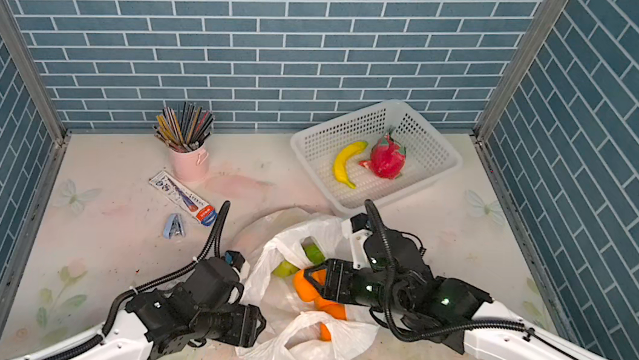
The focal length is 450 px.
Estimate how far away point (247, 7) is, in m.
0.986
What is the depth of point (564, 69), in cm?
95.7
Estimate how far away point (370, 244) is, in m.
0.629
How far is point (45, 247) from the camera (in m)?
1.015
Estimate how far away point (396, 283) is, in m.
0.598
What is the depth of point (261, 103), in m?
1.198
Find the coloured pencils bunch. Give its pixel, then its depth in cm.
(186, 126), 107.4 cm
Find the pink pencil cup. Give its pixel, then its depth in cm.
(190, 167), 109.1 cm
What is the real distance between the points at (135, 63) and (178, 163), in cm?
27.4
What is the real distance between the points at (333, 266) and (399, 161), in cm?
46.4
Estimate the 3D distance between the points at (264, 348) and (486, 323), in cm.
37.9
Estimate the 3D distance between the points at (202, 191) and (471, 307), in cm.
68.9
